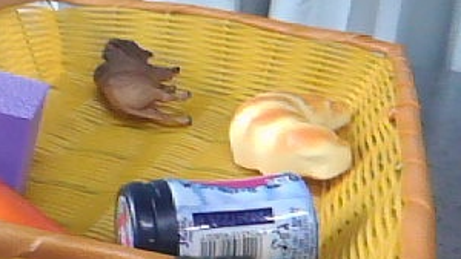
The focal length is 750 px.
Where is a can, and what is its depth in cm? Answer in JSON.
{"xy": [260, 218], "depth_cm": 31.3}
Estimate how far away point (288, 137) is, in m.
0.424
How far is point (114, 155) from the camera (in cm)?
46.4
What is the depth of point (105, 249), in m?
0.225
